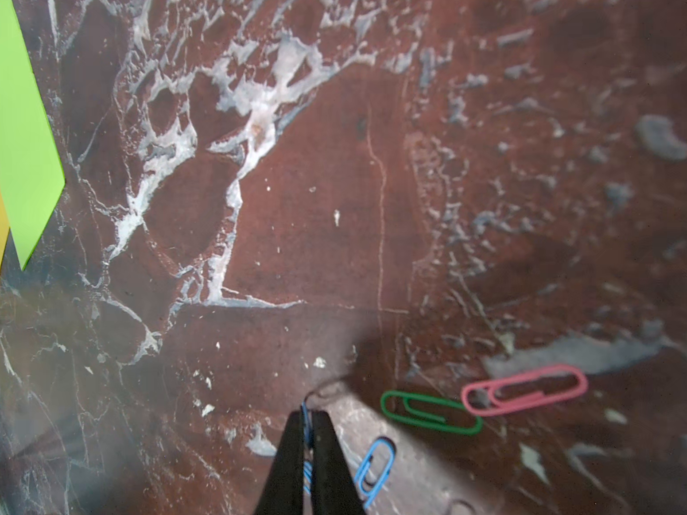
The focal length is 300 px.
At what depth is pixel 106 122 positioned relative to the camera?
167mm

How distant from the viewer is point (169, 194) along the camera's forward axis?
0.476 feet

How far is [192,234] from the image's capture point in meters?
0.140

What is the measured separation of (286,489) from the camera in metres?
0.064

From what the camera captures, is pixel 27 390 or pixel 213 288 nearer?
pixel 213 288

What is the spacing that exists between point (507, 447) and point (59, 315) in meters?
0.322

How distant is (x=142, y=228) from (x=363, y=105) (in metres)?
0.140

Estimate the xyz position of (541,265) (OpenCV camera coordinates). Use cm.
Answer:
(4.8, 0.2, 8.1)

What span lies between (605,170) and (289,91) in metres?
0.093

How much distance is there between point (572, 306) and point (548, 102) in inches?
1.79

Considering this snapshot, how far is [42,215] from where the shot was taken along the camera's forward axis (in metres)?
0.227

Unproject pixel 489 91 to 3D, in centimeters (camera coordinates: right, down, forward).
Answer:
(3.7, -4.0, 8.2)

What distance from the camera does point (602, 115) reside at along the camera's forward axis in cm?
7.4

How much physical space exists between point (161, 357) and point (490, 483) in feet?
0.535

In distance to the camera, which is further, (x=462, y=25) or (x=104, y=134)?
(x=104, y=134)

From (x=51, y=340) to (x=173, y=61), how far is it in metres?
0.270

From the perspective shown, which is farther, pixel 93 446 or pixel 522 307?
pixel 93 446

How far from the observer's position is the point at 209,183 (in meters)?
0.131

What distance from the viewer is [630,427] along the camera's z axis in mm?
77

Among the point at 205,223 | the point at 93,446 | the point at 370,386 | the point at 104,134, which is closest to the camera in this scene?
the point at 370,386

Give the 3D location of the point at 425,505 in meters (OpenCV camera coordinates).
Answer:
(0.025, 0.074, 0.100)

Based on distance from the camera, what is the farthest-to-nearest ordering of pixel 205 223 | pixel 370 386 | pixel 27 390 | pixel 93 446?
1. pixel 27 390
2. pixel 93 446
3. pixel 205 223
4. pixel 370 386

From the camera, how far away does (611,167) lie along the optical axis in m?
0.074
